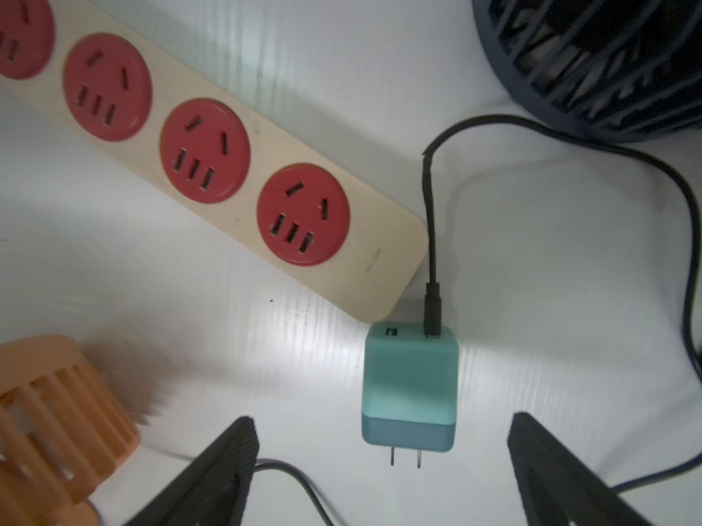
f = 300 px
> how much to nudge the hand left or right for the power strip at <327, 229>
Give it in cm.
Left by 2.2 cm.
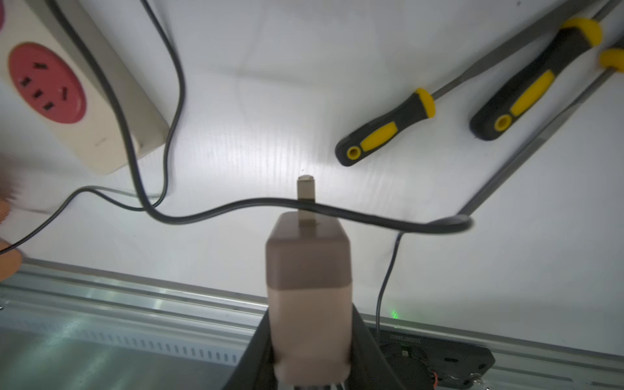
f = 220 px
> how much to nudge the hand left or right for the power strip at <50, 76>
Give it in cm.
Left by 14.1 cm.
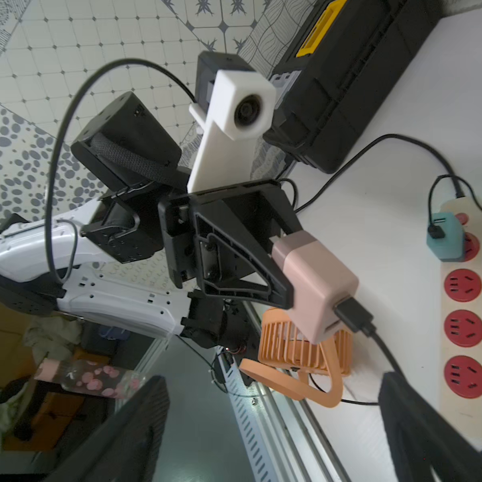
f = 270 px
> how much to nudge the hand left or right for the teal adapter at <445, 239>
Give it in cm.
Right by 18.5 cm.
